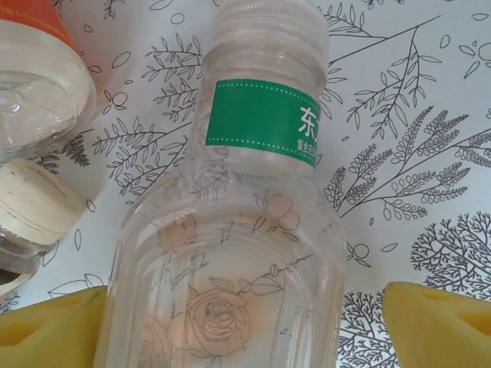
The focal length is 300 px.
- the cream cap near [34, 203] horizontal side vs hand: left
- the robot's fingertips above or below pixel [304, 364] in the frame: above
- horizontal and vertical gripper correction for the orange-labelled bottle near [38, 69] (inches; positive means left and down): (2.6, -2.6)
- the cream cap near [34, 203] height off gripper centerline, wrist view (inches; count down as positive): -0.9
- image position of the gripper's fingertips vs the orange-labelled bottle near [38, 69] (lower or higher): lower
